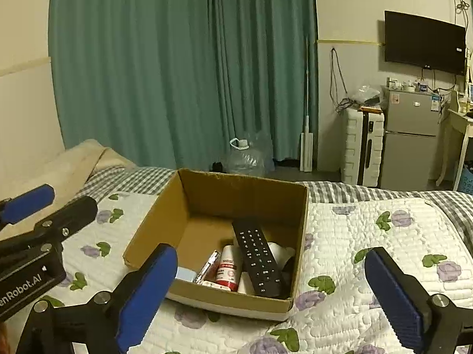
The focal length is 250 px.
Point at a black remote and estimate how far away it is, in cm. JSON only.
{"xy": [259, 263], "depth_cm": 32.0}
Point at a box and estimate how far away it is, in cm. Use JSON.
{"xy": [191, 217], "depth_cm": 45.4}
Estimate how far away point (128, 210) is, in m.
0.48
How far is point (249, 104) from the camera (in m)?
2.24
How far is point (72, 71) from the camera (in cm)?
81.5
